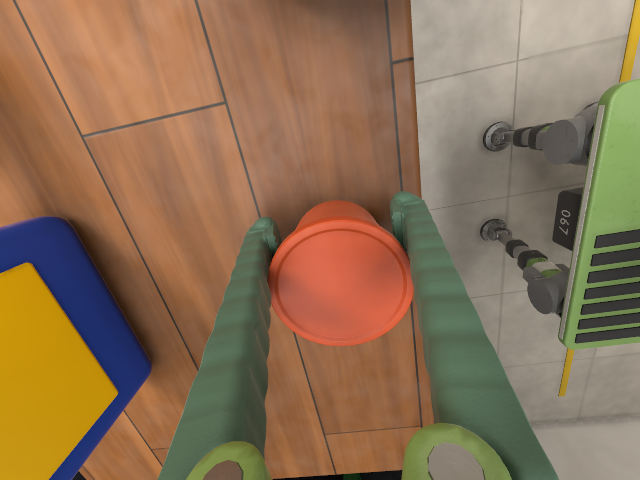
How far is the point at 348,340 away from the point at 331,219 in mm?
89

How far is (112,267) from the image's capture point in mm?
293

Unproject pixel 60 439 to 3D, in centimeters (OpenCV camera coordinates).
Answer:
(-21.8, 16.8, 22.2)

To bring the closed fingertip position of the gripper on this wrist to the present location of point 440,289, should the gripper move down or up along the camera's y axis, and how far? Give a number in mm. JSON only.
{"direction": "down", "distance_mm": 30}

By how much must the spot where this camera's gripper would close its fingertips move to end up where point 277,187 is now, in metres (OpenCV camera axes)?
(-0.054, -0.039, 0.019)

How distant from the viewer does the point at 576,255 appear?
0.558m

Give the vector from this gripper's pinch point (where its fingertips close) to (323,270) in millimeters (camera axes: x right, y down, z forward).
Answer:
(-11, 30, -67)

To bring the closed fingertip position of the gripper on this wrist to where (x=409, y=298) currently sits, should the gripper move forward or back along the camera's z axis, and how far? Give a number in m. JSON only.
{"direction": "back", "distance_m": 0.064}

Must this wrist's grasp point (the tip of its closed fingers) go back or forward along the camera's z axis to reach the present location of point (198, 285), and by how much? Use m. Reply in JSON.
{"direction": "forward", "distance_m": 0.065}

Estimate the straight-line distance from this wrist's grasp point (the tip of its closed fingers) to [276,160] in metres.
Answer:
0.082

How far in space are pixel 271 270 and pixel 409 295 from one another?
8.9cm

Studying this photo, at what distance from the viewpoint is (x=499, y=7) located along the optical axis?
31.57 inches

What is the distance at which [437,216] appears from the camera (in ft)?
3.465

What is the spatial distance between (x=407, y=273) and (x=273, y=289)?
3.35 inches

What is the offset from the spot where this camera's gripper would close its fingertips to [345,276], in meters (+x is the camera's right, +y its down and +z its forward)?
(0.003, 0.034, -0.066)

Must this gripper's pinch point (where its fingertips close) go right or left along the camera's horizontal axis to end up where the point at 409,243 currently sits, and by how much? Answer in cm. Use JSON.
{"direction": "right", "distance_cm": 3.8}

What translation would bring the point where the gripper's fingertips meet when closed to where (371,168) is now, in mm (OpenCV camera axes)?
(34, -55, 9)

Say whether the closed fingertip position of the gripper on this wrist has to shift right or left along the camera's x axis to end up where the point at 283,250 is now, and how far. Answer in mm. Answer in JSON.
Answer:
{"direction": "left", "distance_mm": 35}

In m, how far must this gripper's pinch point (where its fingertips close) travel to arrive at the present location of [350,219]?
0.080

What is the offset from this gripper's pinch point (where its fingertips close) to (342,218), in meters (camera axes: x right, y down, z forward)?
(0.000, -0.002, -0.079)
